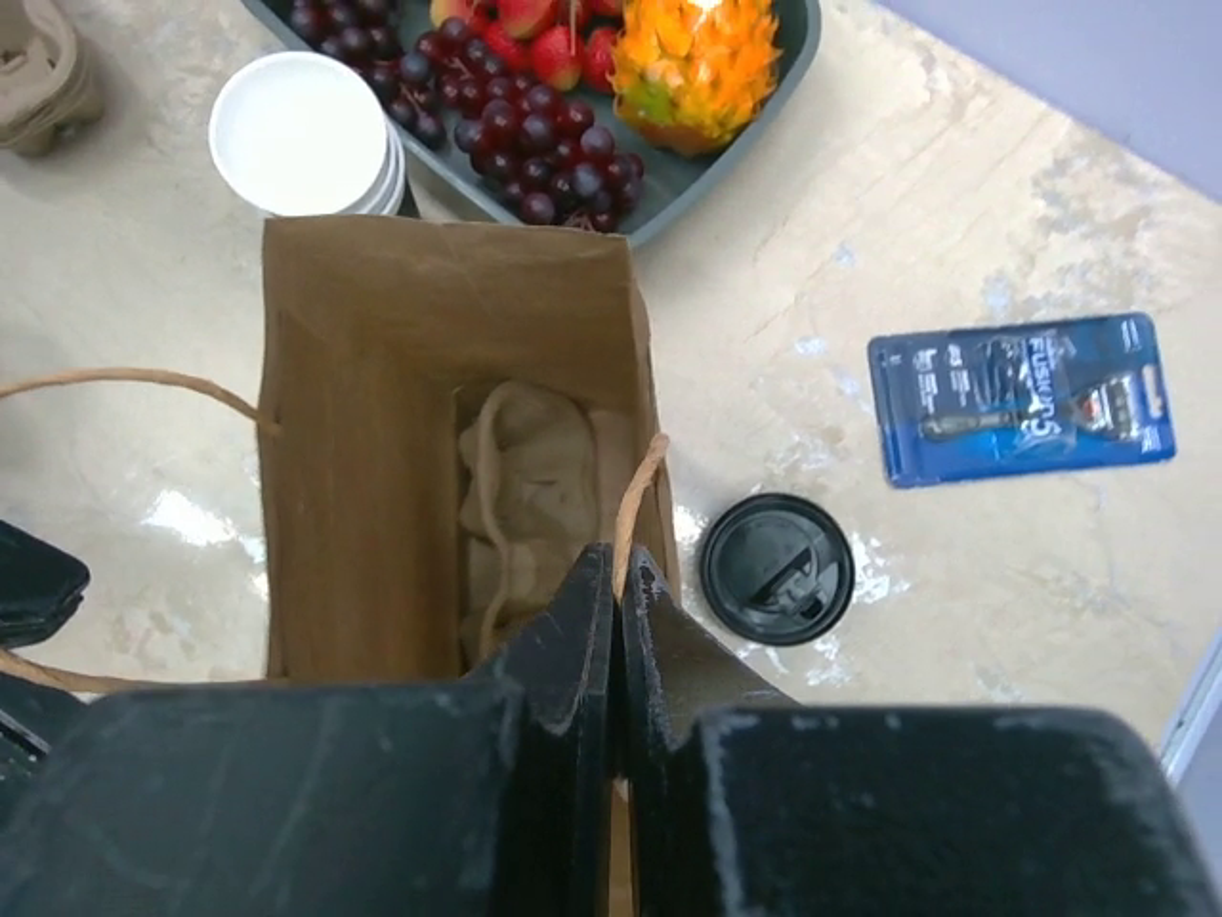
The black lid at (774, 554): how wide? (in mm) About 93 mm
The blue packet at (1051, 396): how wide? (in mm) About 102 mm
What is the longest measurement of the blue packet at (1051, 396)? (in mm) About 199 mm
